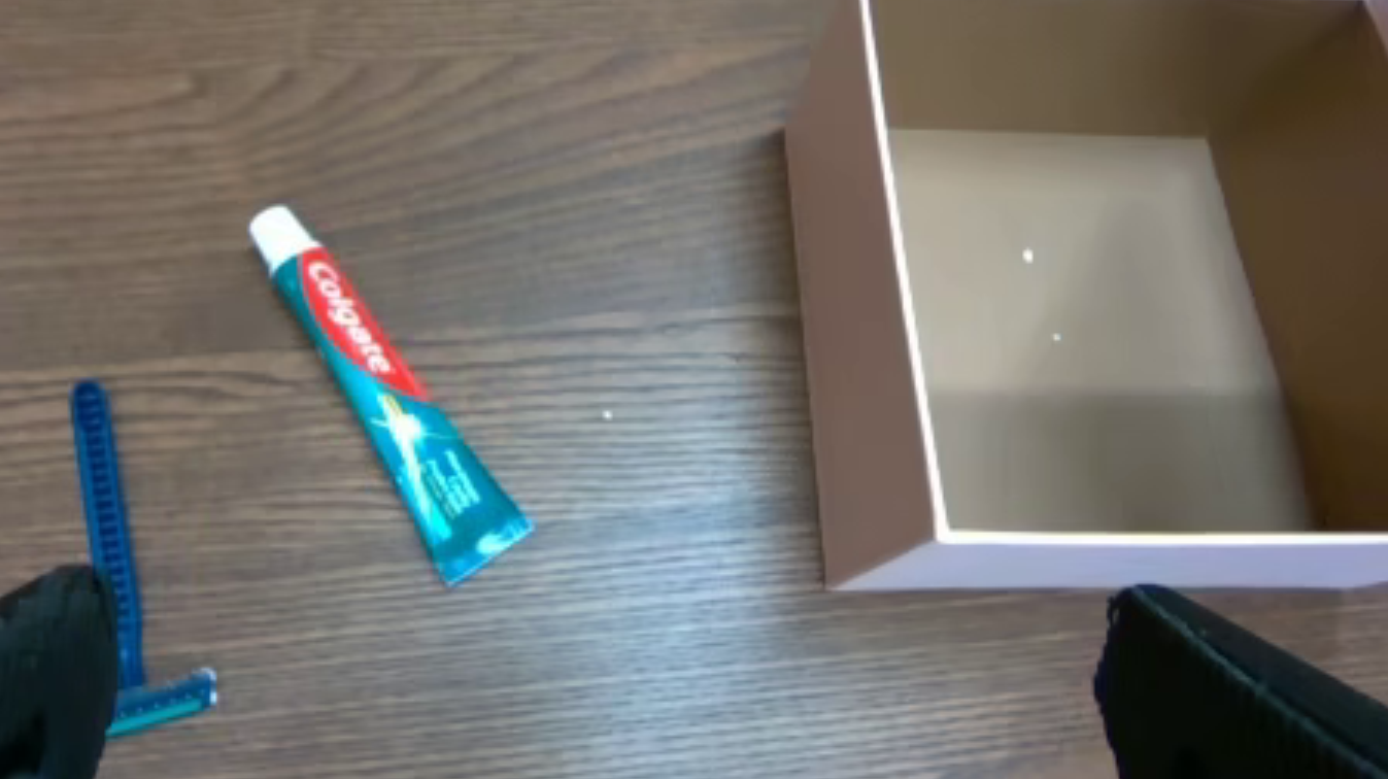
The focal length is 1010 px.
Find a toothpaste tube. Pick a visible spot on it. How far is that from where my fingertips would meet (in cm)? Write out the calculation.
Where the fingertips would meet: at (605, 618), depth ≈ 9.5 cm
Toothpaste tube: at (471, 523), depth ≈ 32.4 cm
Forward = object depth - fingertip depth = 32.4 - 9.5 = 22.9 cm
Right of the fingertips ≈ -4.6 cm
Down from the fingertips ≈ 5.0 cm
Total distance = √(forward² + right² + down²) = √(22.9² + (-4.6)² + 5.0²) = 23.9 cm
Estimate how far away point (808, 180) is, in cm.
36.9
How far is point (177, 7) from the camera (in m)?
0.417
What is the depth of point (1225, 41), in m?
0.358
